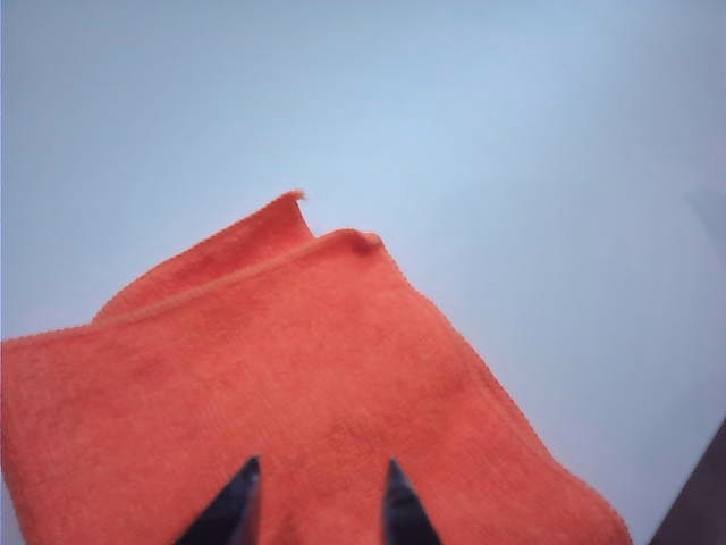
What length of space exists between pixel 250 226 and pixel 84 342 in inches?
2.92

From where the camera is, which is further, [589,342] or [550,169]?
[550,169]

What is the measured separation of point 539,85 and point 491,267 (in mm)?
143

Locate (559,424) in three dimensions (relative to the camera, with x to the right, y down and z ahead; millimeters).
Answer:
(78, 62, 214)

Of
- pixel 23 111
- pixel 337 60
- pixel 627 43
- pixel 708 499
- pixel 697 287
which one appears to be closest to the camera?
pixel 708 499

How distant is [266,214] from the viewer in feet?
0.710

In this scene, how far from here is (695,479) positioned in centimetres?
21.1

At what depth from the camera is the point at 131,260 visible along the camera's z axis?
21.3 centimetres

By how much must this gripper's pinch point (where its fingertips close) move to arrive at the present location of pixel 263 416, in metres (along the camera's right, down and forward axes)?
(-0.028, 0.011, 0.084)

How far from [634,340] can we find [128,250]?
229 millimetres

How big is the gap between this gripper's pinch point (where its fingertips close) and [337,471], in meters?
0.081

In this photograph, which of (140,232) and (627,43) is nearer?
(140,232)

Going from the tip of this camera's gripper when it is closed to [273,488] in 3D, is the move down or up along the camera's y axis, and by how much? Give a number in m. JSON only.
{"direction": "down", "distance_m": 0.031}

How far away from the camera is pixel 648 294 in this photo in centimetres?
25.7

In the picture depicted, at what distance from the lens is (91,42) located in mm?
266

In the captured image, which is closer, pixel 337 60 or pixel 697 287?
pixel 697 287

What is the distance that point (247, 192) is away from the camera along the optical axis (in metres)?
0.240

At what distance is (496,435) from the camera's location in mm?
191

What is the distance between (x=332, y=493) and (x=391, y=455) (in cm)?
2.4

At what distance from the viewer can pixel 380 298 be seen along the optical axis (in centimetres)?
21.1

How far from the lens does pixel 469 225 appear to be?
256 millimetres

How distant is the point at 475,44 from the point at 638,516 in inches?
10.76

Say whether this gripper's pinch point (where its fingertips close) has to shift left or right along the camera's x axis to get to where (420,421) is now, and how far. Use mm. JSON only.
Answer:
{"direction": "right", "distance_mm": 26}

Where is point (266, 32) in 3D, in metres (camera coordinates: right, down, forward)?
(-0.061, -0.138, 0.295)

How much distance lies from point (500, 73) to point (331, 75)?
10.7cm

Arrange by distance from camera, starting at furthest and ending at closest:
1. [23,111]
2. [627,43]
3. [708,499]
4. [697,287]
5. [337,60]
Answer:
[627,43] > [337,60] > [697,287] > [23,111] > [708,499]

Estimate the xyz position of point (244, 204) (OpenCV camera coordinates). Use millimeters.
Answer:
(-59, -32, 236)
